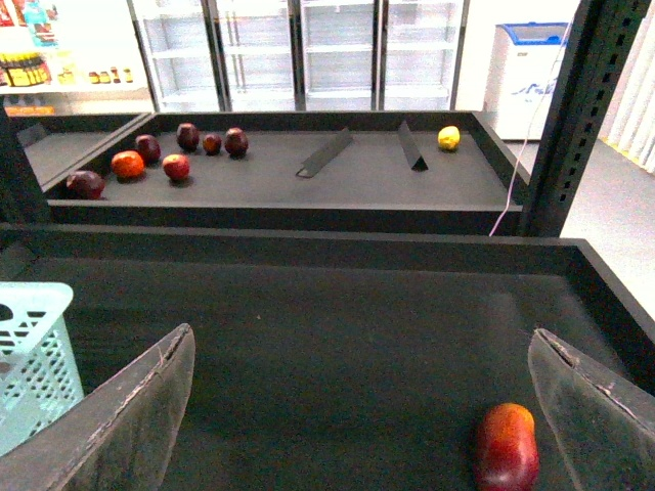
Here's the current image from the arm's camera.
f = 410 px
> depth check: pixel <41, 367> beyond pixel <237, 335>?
no
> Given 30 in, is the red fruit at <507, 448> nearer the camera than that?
yes
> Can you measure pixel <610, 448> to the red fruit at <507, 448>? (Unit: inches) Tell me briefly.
Looks like 17.2 in.
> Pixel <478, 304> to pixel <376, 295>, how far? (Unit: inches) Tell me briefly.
That's roughly 7.0 in.
